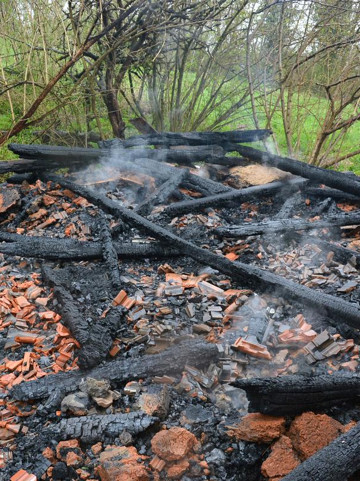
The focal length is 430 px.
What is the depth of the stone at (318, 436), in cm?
245.7
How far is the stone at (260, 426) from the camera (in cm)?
254.1
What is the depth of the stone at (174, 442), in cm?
249.2
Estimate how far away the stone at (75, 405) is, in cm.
283.2
